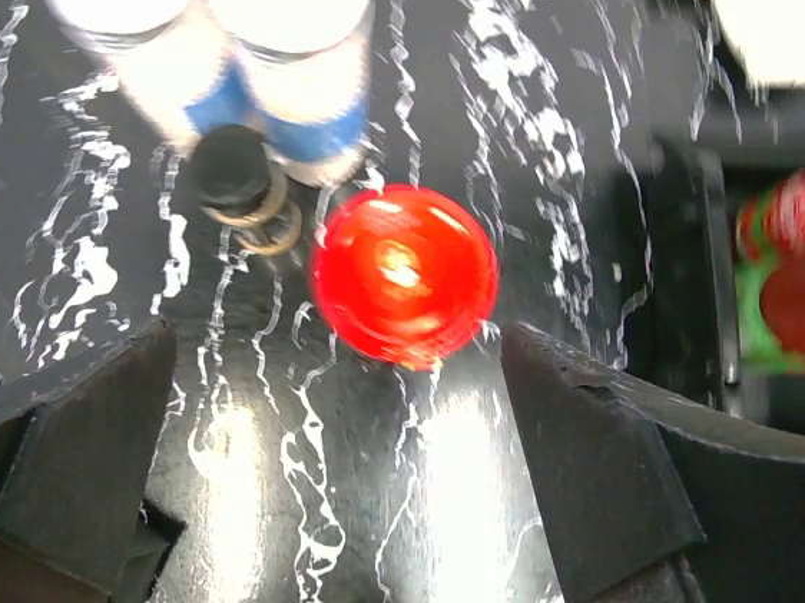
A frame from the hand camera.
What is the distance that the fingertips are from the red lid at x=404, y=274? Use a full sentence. The red lid at x=404, y=274 is located 0.061 m from the end effector's fingertips.
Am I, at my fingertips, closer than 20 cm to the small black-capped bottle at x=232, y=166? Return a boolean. True
